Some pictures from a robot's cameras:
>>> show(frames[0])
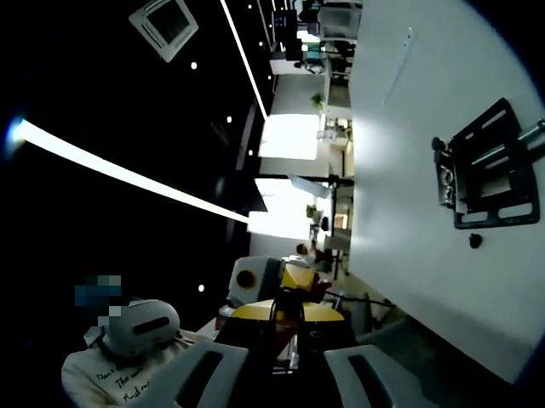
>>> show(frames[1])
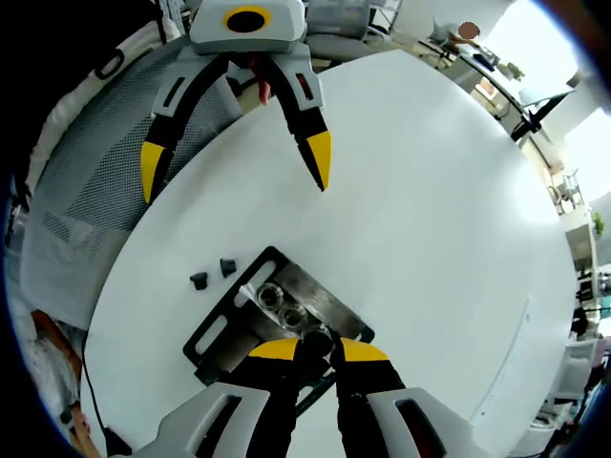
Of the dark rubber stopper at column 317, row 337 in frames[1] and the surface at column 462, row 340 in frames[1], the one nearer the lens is the dark rubber stopper at column 317, row 337 in frames[1].
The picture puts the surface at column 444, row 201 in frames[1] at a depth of 0.232 m.
